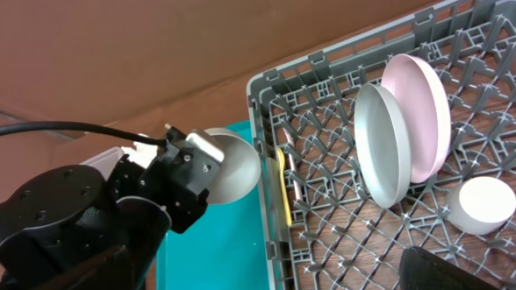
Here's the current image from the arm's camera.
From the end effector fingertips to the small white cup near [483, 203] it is 37.1 cm.
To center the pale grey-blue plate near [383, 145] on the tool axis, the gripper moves 17.7 cm right and 9.4 cm down.
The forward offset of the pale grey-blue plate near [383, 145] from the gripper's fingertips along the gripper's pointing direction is 33.3 cm.
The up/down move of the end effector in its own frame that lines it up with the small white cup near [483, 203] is 12.7 cm down.
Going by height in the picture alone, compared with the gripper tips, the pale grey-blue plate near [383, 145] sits higher.
